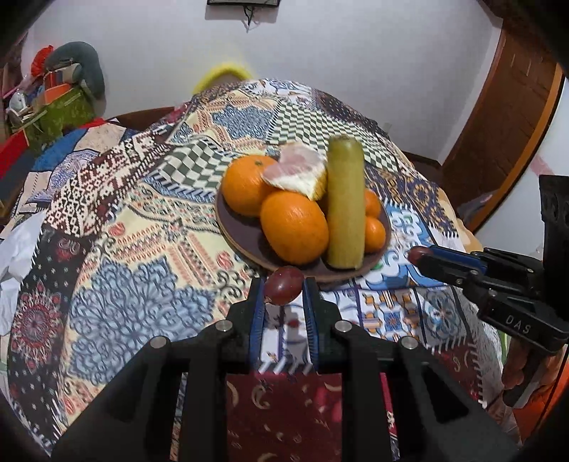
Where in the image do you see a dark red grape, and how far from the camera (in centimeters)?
(283, 283), 11.6 centimeters

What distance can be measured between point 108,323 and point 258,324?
0.12m

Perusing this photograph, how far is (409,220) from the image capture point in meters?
0.26

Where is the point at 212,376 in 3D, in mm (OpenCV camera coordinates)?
(-22, 44, 52)

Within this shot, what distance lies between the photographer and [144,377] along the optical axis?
4.7 cm

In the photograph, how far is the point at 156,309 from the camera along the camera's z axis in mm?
136

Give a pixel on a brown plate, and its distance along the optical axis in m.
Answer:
(241,234), 0.198 m

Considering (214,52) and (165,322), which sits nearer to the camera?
(165,322)

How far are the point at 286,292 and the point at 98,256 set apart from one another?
163 mm

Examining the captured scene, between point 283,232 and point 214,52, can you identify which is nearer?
point 283,232

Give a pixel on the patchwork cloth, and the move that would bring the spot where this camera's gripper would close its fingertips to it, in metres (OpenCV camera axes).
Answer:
(123,249), offset (-0.142, -0.017, 0.024)

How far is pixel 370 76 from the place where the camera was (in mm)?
1180

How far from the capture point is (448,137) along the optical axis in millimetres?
1645

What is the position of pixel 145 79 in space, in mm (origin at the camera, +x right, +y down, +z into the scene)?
(-885, -953, 927)

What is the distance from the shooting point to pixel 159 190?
209 millimetres

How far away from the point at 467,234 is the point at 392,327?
1.024 feet

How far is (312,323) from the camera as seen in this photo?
8.3cm

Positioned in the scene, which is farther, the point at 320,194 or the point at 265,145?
the point at 265,145

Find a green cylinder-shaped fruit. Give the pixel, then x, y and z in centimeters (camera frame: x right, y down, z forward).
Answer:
(345, 203), at (4.9, -2.1, 17.1)

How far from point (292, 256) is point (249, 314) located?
3.20 inches

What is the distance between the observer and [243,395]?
11.1 centimetres
